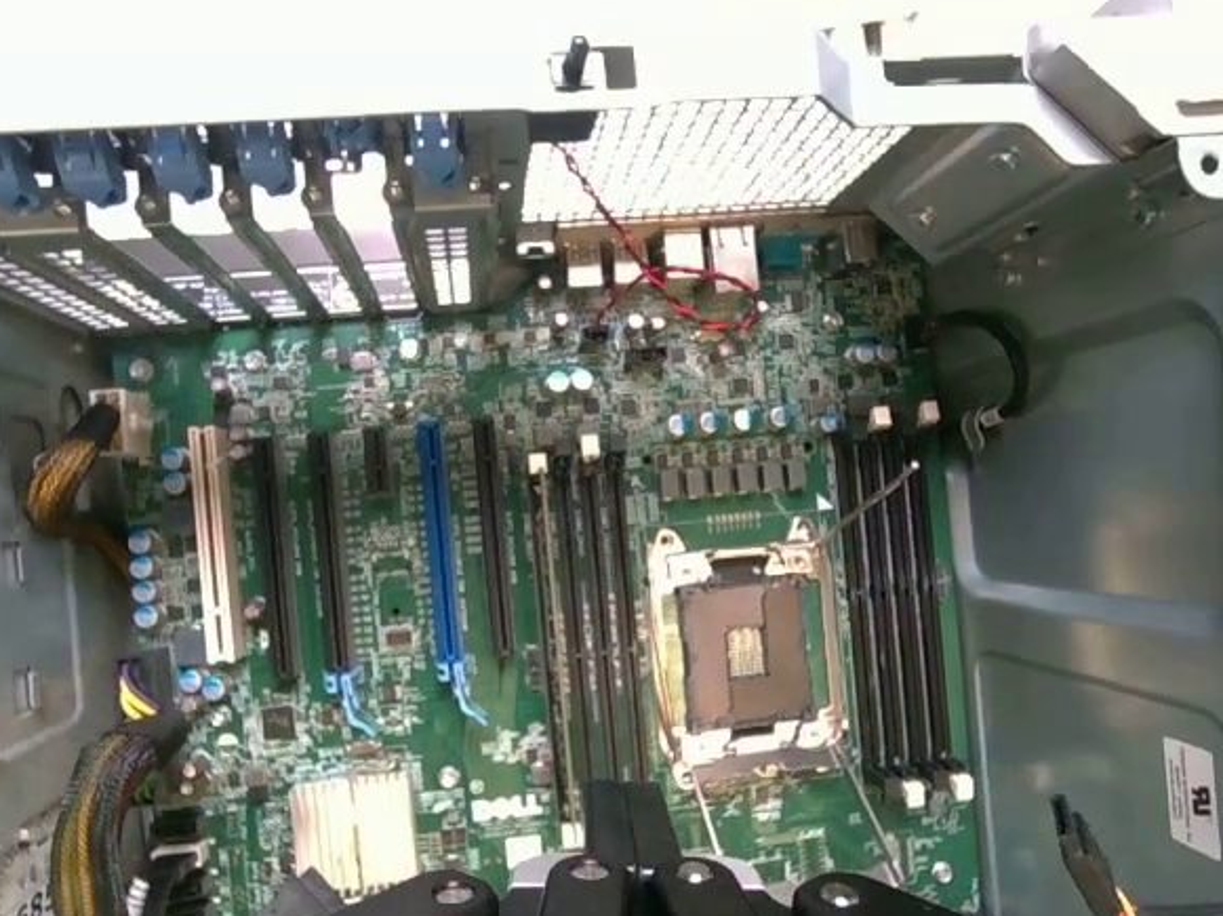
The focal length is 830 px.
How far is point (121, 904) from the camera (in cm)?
23.4
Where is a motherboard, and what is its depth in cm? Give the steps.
Position in the image: (470, 565)
Opposite edges: (137, 633), (951, 566)
Span in pixels = √((951 − 137)² + (633 − 566)²) = 817 px
Real span ≈ 32.1 cm
Distance = focal length × real span / span in pixels = 830 × 32.1 / 817 = 32.6 cm
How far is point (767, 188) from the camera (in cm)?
27.8
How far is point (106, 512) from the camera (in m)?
0.300
